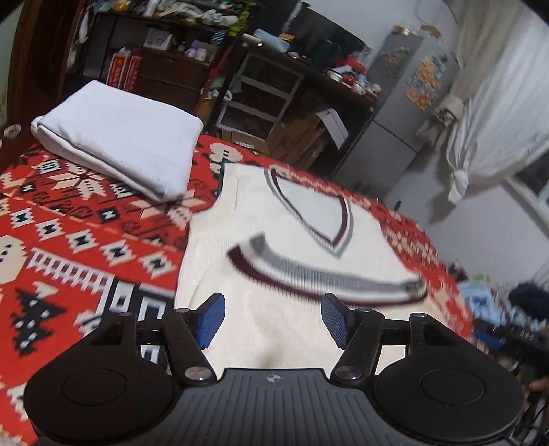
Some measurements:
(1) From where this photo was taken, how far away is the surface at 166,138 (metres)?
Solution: Approx. 0.34 meters.
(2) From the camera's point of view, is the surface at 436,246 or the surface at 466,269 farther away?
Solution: The surface at 436,246.
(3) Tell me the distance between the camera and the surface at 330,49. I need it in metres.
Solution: Approx. 1.20 meters.
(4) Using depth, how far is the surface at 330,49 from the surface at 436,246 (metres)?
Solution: Approx. 1.43 meters.
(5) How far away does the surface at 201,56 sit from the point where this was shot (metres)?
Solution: Approx. 1.28 meters.
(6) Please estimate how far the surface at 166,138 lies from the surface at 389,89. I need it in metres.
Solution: Approx. 1.61 meters.
